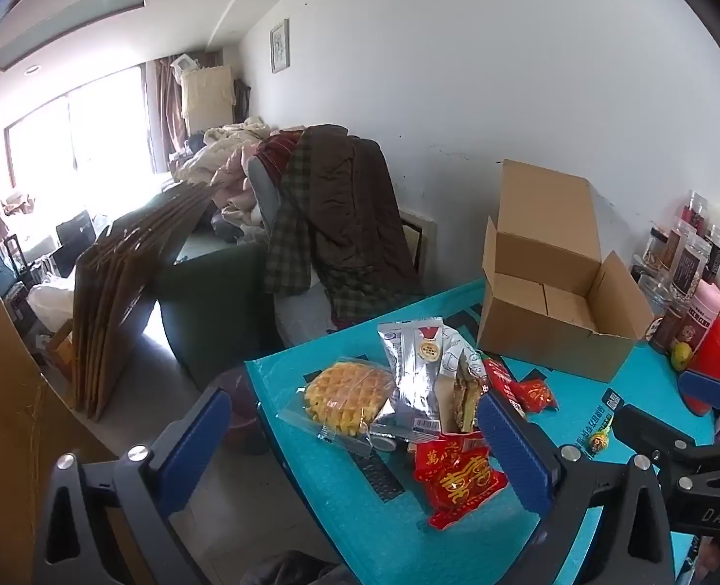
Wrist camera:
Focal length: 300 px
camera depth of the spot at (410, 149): 39.3 inches
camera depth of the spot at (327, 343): 14.9 inches
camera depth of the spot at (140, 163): 98.0 inches
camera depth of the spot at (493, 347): 14.7 inches
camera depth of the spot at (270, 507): 30.8 inches
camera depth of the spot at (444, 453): 8.7 inches
